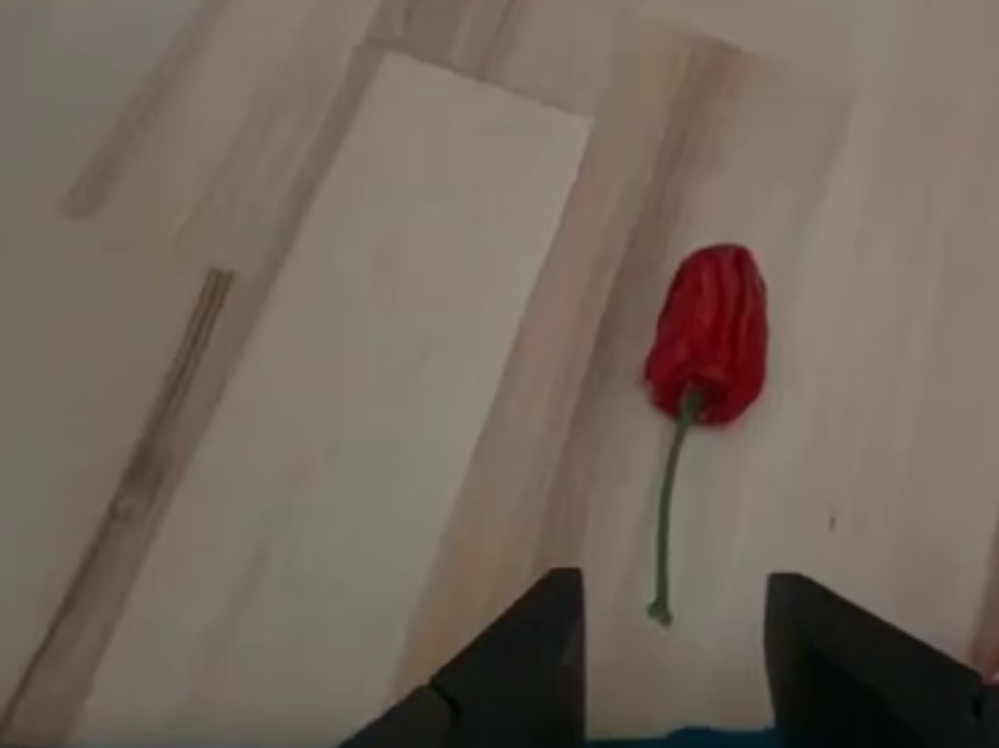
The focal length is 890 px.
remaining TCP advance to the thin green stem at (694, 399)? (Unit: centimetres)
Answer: 5.1 centimetres
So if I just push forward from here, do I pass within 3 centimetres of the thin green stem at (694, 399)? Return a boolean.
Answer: True
